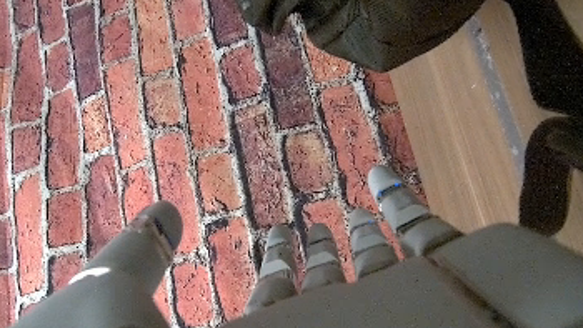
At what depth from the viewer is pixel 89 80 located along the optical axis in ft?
2.15

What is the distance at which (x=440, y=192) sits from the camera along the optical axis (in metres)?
0.45

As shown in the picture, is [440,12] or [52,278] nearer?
[440,12]

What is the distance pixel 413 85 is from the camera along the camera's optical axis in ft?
1.50

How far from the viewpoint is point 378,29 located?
172 mm

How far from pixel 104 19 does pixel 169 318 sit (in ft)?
1.70

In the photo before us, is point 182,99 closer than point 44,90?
Yes

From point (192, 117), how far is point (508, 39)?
0.45m

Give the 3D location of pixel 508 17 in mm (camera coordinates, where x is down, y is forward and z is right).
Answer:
(-78, 237, 127)

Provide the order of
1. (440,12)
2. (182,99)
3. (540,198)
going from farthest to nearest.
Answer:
(182,99)
(540,198)
(440,12)

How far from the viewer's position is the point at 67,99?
0.66 metres

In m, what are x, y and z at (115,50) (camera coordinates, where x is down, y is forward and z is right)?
(-0.185, 0.658, -0.318)

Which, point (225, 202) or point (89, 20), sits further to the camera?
point (89, 20)

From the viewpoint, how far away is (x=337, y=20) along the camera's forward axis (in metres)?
0.24

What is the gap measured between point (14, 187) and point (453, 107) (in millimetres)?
687

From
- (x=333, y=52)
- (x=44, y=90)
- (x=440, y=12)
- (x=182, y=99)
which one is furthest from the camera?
(x=44, y=90)

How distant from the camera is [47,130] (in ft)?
2.11

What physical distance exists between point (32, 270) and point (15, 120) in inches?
10.45

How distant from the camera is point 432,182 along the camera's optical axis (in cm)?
46.7

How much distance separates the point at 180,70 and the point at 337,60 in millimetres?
258

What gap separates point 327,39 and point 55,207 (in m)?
0.56

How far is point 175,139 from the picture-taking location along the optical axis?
22.98 inches

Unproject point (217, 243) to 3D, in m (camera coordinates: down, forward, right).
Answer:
(0.108, 0.523, -0.109)
